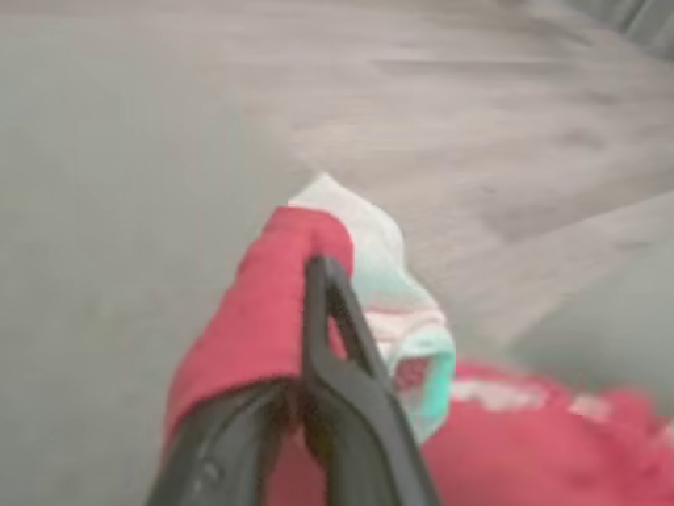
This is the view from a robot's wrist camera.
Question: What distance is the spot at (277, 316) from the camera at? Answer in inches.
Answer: ~3.6 in.

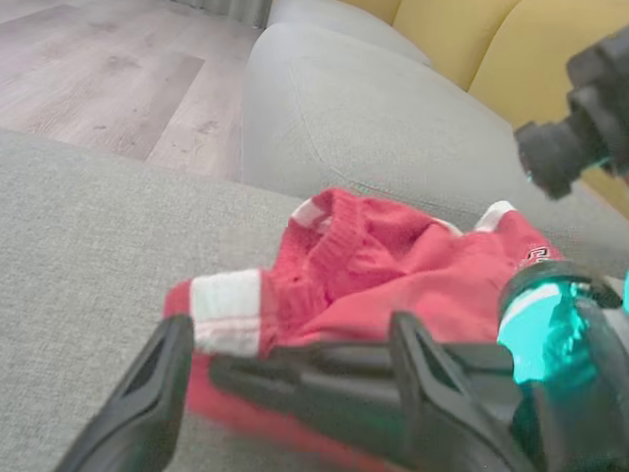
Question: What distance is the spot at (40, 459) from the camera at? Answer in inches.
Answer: ~5.6 in.

